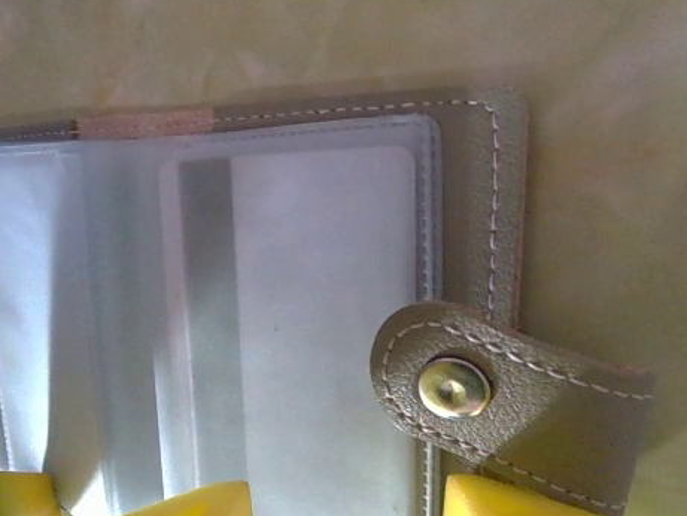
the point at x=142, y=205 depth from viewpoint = 0.118 metres
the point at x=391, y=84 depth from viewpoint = 0.098 metres
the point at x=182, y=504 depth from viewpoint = 0.080 metres
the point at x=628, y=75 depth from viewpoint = 0.080 metres
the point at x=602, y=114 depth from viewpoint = 0.082 metres
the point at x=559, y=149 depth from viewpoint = 0.085 metres
